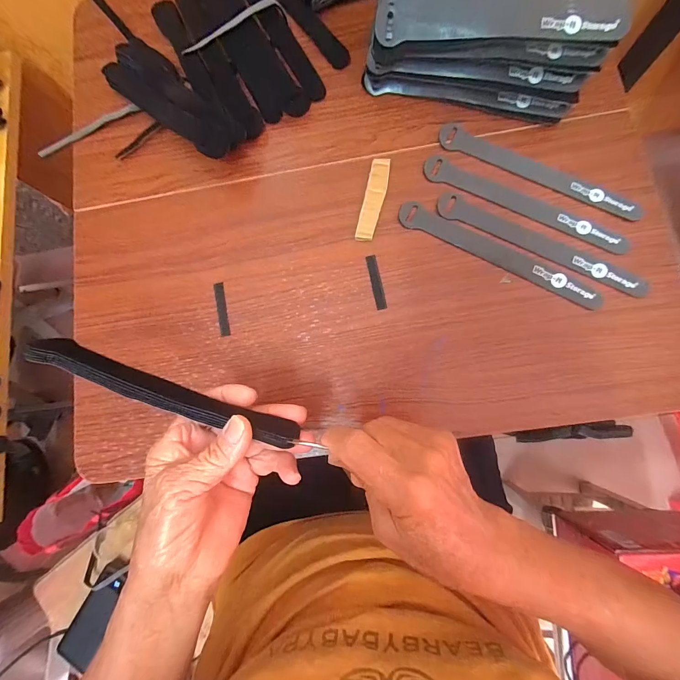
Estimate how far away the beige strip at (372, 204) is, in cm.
33.1
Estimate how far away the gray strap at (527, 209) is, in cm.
31.7
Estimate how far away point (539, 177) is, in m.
0.317
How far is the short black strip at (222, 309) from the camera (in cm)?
33.1
